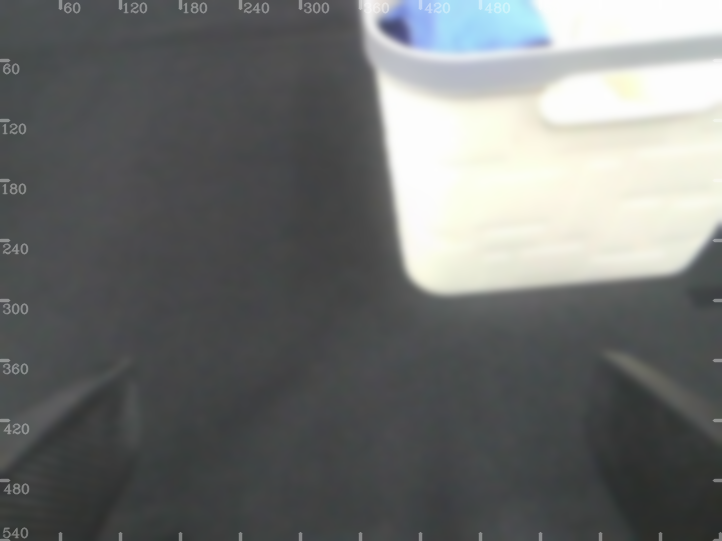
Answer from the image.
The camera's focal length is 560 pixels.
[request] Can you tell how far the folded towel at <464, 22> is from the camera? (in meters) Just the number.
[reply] 0.467
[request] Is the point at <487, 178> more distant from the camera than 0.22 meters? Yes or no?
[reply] Yes
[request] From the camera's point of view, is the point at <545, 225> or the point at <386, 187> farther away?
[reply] point at <386, 187>
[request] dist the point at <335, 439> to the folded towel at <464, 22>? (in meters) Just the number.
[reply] 0.341
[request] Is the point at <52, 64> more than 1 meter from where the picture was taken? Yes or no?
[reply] No
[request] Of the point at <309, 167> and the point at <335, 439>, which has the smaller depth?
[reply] point at <335, 439>
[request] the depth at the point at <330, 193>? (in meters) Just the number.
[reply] 0.511
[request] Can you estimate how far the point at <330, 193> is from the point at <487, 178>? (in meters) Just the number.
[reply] 0.213
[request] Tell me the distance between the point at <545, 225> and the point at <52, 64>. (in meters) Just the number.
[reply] 0.615
